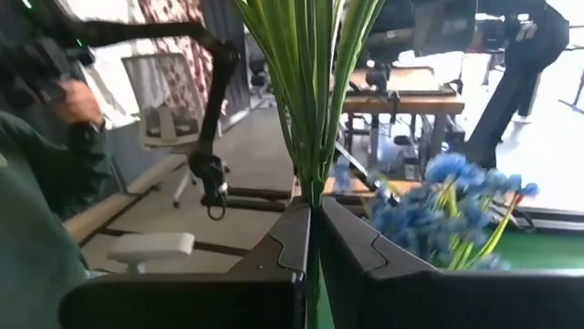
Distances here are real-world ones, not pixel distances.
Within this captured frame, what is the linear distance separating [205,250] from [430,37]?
1.817 meters

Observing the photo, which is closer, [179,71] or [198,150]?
[198,150]

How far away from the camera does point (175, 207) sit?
2.337 metres

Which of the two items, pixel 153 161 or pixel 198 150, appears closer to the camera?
pixel 198 150

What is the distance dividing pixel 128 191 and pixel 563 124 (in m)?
4.609

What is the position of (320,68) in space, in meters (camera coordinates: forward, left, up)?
(0.101, -0.010, 0.032)

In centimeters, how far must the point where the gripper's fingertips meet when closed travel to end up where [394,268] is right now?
5.2

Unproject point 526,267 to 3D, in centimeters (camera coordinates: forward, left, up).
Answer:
(52.9, -42.8, -19.1)

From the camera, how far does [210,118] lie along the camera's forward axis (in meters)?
0.682

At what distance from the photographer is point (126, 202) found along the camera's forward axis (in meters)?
2.456

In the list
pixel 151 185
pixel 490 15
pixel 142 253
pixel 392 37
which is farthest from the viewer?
pixel 151 185

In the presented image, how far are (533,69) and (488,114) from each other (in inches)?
3.95

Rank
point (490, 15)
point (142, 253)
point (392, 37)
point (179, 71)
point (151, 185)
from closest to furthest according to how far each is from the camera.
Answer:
point (392, 37)
point (490, 15)
point (142, 253)
point (179, 71)
point (151, 185)

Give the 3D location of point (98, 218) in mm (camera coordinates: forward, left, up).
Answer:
(2247, 1468, -437)

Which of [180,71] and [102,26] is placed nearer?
[102,26]

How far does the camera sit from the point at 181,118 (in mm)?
2175

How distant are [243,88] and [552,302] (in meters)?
4.225

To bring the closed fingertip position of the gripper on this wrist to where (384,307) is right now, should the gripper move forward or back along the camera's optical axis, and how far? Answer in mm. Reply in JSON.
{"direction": "back", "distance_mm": 60}

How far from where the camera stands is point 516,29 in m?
0.516

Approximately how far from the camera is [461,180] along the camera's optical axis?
0.271 m

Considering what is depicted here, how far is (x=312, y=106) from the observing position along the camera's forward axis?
0.339 feet

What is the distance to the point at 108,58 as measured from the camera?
222.8 cm

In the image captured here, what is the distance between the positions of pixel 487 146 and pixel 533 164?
8.543 ft

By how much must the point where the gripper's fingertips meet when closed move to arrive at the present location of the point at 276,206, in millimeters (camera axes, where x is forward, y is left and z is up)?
(619, 43, -90)

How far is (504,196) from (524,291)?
288 millimetres

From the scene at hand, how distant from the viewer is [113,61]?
226.6cm

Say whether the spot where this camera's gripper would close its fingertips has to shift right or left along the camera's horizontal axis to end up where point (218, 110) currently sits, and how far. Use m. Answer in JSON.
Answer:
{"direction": "left", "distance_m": 0.173}
